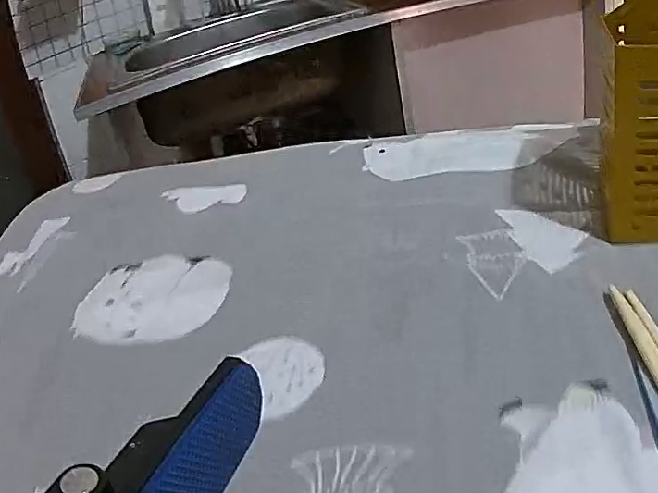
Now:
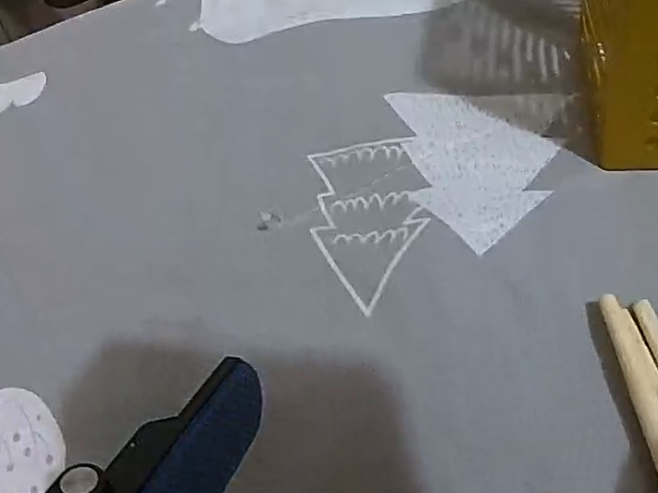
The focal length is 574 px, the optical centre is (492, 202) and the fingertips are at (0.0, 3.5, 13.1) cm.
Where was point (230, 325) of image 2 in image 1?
[424, 304]
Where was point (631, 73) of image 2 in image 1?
[620, 192]
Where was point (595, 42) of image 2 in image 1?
[606, 181]
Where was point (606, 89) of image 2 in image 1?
[611, 203]
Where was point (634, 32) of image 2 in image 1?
[620, 171]
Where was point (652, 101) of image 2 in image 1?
[632, 205]
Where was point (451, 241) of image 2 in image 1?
[538, 269]
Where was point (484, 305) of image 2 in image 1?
[555, 292]
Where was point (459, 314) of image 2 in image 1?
[544, 296]
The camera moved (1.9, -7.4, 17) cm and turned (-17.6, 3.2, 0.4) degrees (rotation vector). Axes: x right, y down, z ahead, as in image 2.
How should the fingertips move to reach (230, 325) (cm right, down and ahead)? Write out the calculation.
Same point in image 1: (424, 304)
Lens distortion: noticeable, but triangulation still works here
With the camera's turn undone = (424, 304) rotated by (17.6, -3.2, -0.4) degrees = (392, 127)
Disparity in y = 127 - 325 = -198 px
Pixels from centre = 127 - 202 = -75 px
Depth = (focal length * move down - pixels from centre * move ahead) / disparity = (574 * (-7.4) - (-75) * 17) / (-198) = (-4247.6 - (-1275)) / (-198) = -2972.6 / (-198) = 15.0 cm
Right of the camera ≈ -7.5 cm
Down from the camera ≈ 3.5 cm
Offset = (right, down, depth) - fingertips = (-7.5, 3.5, 15.0) - (0.0, 3.5, 13.1) = (-7.5, 0.0, 1.9) cm
Would closing now pinch that exact spot? no
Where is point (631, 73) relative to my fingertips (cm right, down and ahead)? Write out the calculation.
Same point in image 1: (620, 192)
Lens distortion: too large to triangulate
Depth by eye ≈ 15.7 cm
Right of the camera ≈ 4.0 cm
Down from the camera ≈ -3.7 cm
Offset = (right, down, depth) - fingertips = (4.0, -3.7, 15.7) - (0.0, 3.5, 13.1) = (4.0, -7.2, 2.6) cm
Would closing now pinch that exact spot? no
